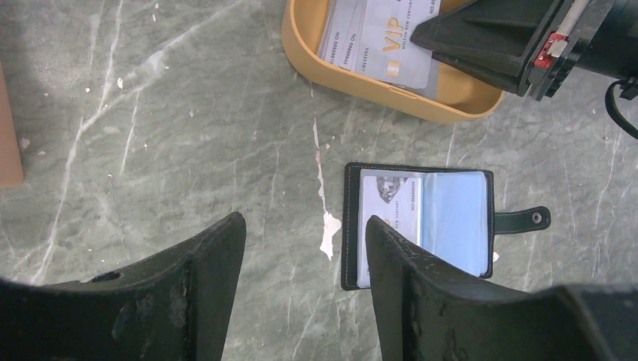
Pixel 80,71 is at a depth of 0.211 m.
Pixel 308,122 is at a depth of 0.260 m.
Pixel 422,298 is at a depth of 0.070 m.
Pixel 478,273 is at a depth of 0.302 m.
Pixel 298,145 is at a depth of 0.257 m.
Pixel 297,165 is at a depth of 0.257 m.
